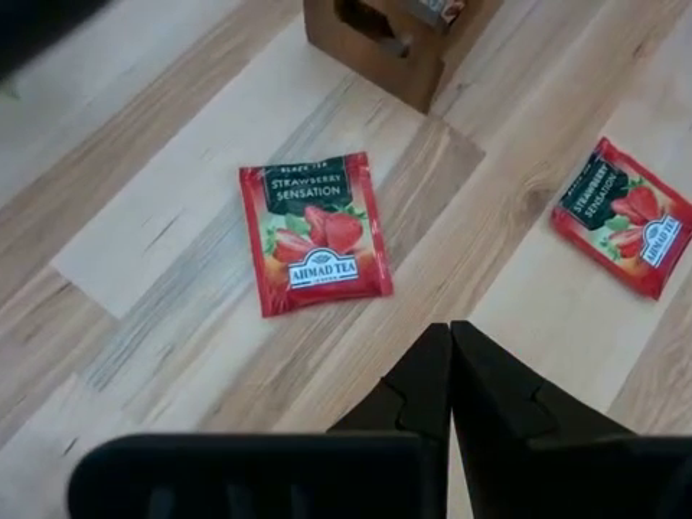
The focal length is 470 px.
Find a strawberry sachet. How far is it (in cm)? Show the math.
Location: (626, 218)
Endpoints: (573, 179), (678, 258)
Apparent size = sqrt((678 - 573)**2 + (258 - 179)**2) = 131 px
True size ~ 7.3 cm
Depth = focal length * true size / apparent size = 470 * 7.3 / 131 = 26.2 cm
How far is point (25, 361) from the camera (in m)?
0.206
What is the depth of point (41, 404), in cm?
20.4
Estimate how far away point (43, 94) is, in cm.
22.9
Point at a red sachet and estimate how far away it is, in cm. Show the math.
Location: (309, 201)
Endpoints: (303, 164), (327, 300)
Apparent size = sqrt((327 - 303)**2 + (300 - 164)**2) = 138 px
True size ~ 7.0 cm
Depth = focal length * true size / apparent size = 470 * 7.0 / 138 = 23.8 cm
